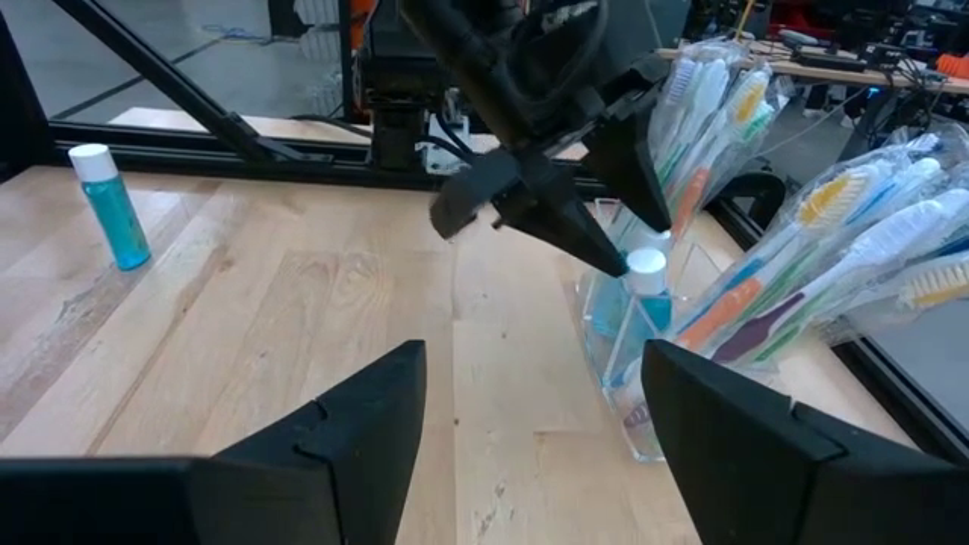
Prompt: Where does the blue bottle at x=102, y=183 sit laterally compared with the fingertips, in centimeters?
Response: 27.9 centimetres left

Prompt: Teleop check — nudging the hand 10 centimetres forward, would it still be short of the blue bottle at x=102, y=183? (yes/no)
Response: yes

